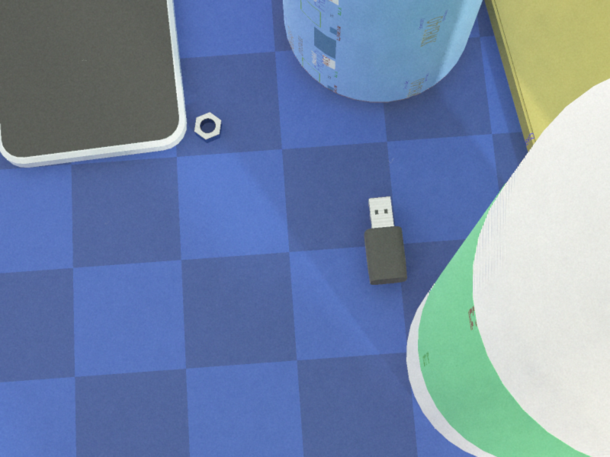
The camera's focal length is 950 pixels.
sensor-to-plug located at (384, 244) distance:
34.8 centimeters
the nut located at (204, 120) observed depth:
36.9 centimeters
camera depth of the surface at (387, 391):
34.7 centimeters
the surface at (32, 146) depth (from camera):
36.2 centimeters
